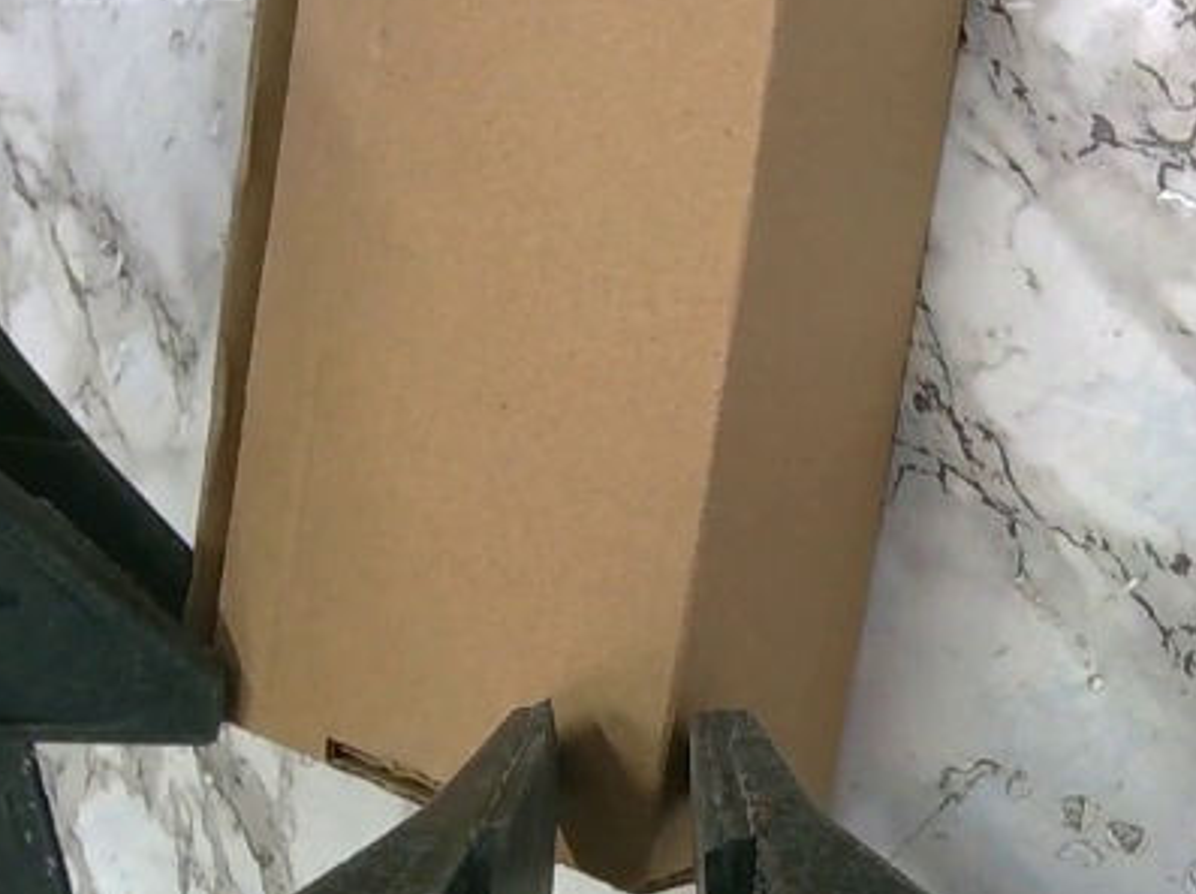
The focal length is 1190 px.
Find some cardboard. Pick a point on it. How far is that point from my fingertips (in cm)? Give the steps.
Where the fingertips would meet: pixel (626, 729), depth ≈ 14.9 cm
Cardboard: pixel (598, 118), depth ≈ 14.8 cm
Ahead = object depth − fingertip depth = 14.8 − 14.9 = -0.1 cm
Right of the fingertips ≈ -0.4 cm
Down from the fingertips ≈ -7.6 cm
Total distance = √(ahead² + right² + down²) = √((-0.1)² + (-0.4)² + (-7.6)²) = 7.6 cm
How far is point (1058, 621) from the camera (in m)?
0.168
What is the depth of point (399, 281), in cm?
16.9
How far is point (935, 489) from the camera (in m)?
0.179
